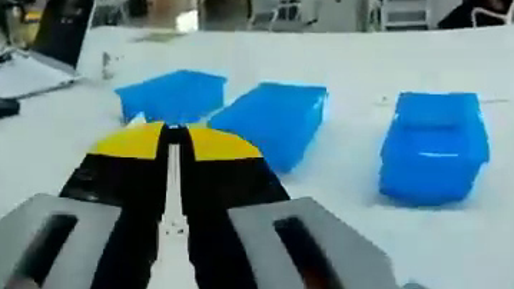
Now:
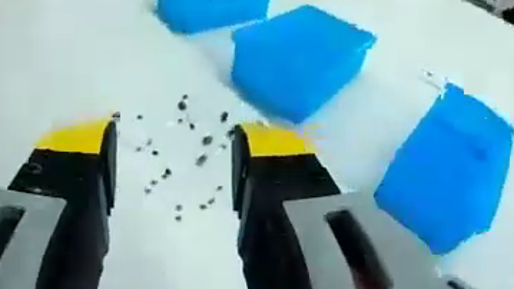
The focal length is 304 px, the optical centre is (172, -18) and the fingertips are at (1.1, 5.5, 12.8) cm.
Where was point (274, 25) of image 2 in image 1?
[236, 107]
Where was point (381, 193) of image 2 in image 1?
[384, 189]
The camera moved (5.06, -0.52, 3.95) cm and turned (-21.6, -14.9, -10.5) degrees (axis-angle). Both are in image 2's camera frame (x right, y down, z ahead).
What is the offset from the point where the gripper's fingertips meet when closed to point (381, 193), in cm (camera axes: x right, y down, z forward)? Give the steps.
Same point in image 1: (384, 189)
Lens distortion: too large to triangulate
Depth by eye: about 15.8 cm
Right of the camera: about 17.3 cm
Down from the camera: about 17.5 cm
Offset = (right, down, depth) - fingertips = (17.3, 17.5, 15.8) - (1.1, 5.5, 12.8) = (16.2, 12.0, 3.0) cm
Is that point where the fingertips would close? no
